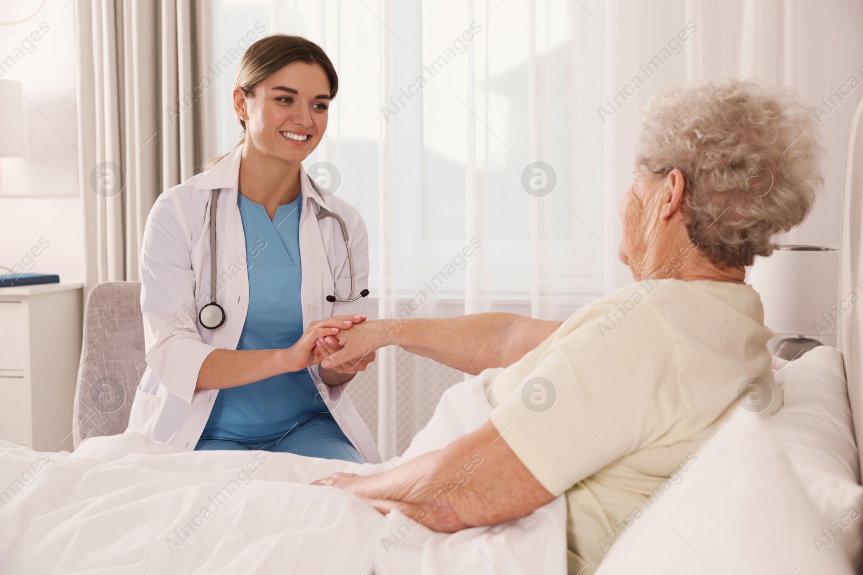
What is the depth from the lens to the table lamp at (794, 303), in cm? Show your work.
Opposite edges: (791, 245), (791, 360)
True size across the view ≈ 31.2 cm
Size in the image = 360 − 245 = 115 px
Focal length ≈ 620 px
Distance from the camera = focal length × true size / size in the image = 620 × 31.2 / 115 = 168.2 cm
